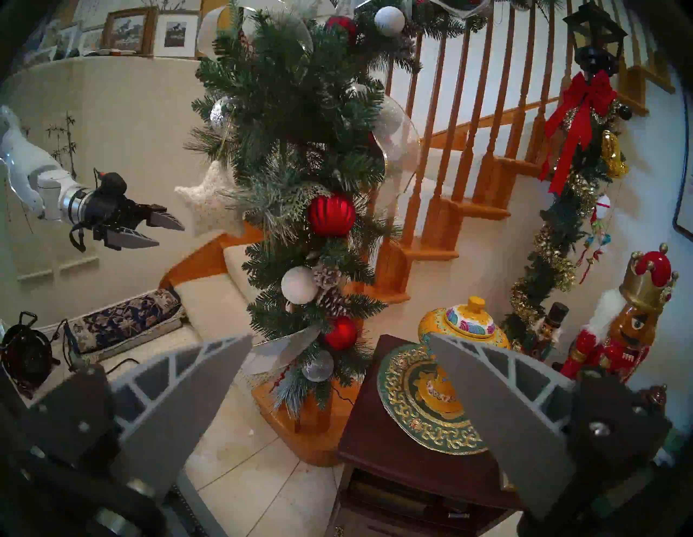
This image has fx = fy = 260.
**Question:** As the camera sees it, on which side, right or left, is the red ball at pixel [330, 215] free to be touched without a sideways swipe also catching the star?
a) right
b) left
**Answer:** a)

**Question:** Consider two statements: the red ball is to the right of the star, and the red ball is to the left of the star. Which statement holds, the second claim or the first claim?
a) the first claim
b) the second claim
**Answer:** a)

